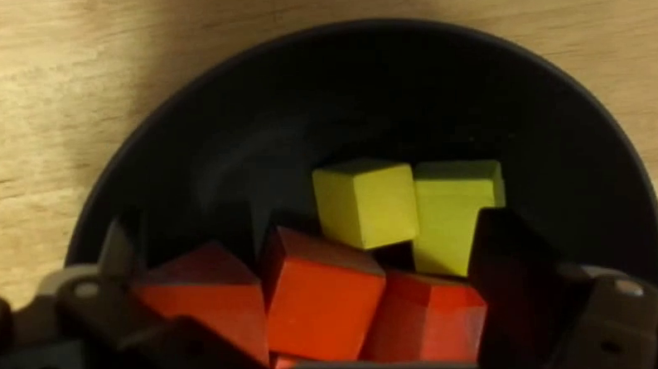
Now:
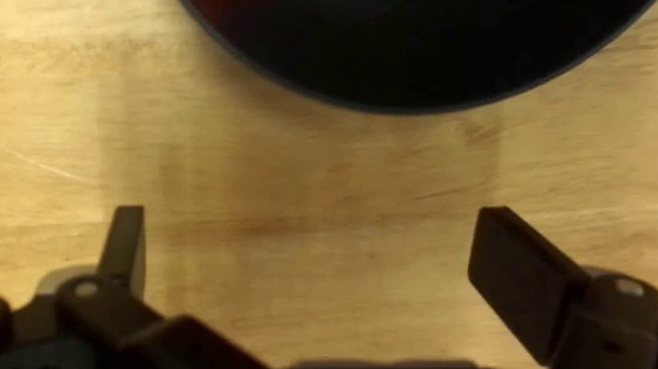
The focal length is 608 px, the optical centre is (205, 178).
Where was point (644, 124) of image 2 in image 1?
out of view
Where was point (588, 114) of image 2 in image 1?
out of view
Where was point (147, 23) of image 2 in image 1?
out of view
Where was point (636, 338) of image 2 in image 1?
on the gripper
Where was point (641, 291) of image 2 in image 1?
on the gripper
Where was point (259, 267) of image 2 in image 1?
out of view
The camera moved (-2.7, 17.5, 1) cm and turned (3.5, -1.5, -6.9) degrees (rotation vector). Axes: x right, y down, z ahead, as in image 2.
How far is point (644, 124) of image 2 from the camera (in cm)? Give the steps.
Same point in image 1: out of view, so can't triangulate
Depth ≈ 24.2 cm
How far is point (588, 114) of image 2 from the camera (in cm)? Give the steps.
Same point in image 1: out of view, so can't triangulate
Depth ≈ 24.2 cm
